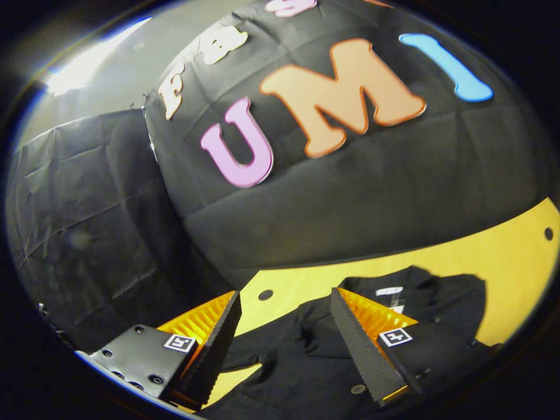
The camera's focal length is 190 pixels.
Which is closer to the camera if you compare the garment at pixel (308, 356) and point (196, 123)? the garment at pixel (308, 356)
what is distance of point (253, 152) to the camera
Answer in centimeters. 58.8 cm
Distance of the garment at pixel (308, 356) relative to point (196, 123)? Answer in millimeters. 888 mm
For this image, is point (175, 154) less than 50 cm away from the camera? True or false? false
